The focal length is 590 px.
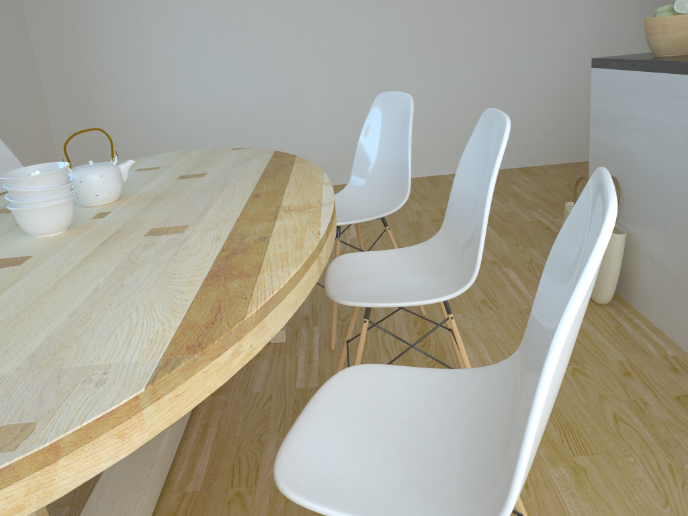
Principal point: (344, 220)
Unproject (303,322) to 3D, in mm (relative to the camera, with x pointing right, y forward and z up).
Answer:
(-171, 2501, -428)

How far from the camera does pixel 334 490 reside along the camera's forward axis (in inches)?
34.5

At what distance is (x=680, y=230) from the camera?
1977mm

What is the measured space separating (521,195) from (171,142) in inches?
108

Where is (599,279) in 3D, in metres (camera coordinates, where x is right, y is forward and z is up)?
(1.01, 2.34, -0.23)

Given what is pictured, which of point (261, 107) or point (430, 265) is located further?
point (261, 107)

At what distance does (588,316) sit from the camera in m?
2.31

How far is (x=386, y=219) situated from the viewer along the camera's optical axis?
3845 mm

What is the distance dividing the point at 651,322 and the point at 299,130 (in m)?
3.19

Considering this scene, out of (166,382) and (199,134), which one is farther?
(199,134)

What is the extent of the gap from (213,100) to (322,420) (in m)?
4.03

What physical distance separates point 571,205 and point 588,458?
1.41 meters

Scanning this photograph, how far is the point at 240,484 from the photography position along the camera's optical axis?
159cm

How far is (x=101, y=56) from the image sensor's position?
182 inches

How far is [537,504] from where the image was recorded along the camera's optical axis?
142 centimetres

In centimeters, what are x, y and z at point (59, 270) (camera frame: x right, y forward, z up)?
(-55, 115, -10)

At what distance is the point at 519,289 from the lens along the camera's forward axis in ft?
8.59

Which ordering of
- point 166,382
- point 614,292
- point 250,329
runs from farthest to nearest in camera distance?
point 614,292 > point 250,329 > point 166,382

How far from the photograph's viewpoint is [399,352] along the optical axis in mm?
2184

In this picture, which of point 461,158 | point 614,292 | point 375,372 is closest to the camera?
point 375,372

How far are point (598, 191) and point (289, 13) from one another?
4.14 m

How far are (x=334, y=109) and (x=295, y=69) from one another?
0.44m

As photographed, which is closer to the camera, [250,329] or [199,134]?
[250,329]
